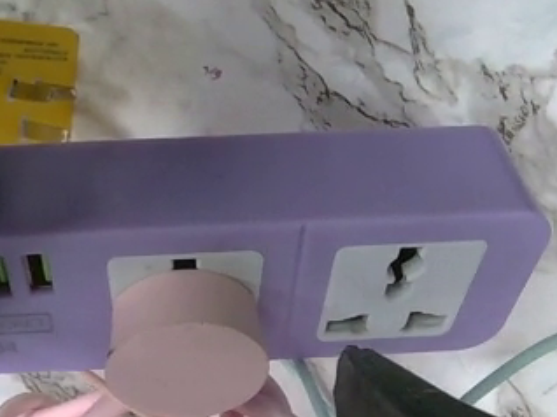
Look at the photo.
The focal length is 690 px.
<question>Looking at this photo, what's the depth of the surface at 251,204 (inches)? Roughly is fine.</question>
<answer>Approximately 6 in.</answer>
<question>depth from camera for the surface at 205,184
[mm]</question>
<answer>Approximately 148 mm.</answer>
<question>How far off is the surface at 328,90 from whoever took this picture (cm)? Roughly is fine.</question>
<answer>It's roughly 24 cm from the lens.</answer>
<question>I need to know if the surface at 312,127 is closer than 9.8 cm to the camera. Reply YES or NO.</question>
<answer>NO</answer>
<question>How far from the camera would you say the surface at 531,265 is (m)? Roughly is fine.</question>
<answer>0.16 m.</answer>
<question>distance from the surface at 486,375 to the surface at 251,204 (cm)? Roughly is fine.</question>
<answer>I'd say 13 cm.</answer>
